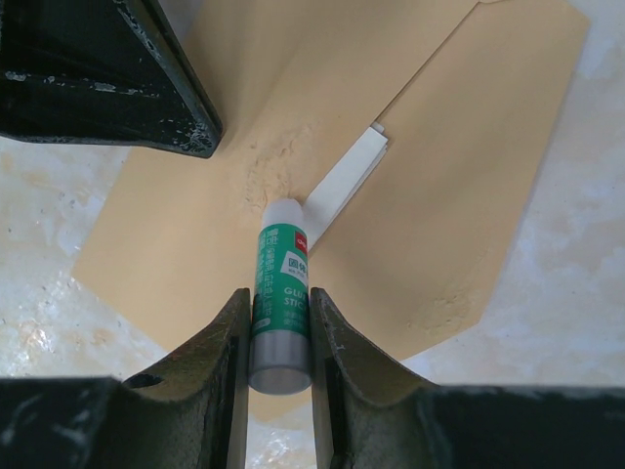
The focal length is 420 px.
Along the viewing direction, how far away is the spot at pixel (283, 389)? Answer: Approx. 12.3 centimeters.
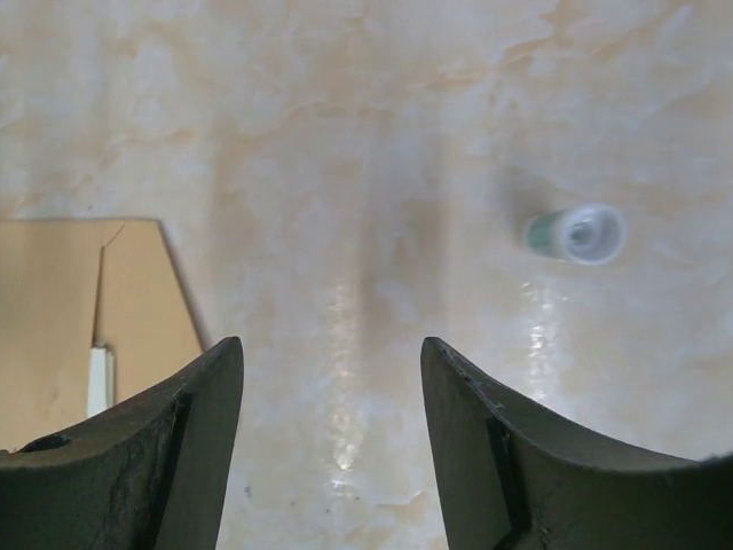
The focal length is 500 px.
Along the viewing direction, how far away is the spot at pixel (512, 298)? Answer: Approx. 24.0 centimeters.
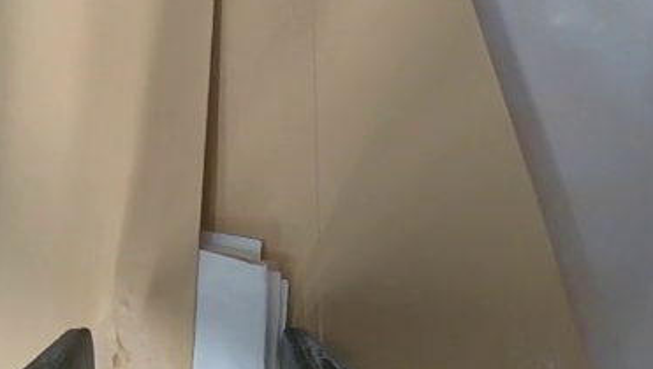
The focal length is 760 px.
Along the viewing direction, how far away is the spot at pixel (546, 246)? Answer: Approx. 12.6 centimeters.
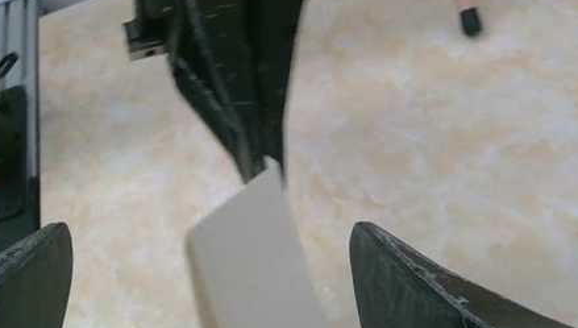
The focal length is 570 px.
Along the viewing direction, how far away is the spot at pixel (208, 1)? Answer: Approx. 20.1 centimeters.
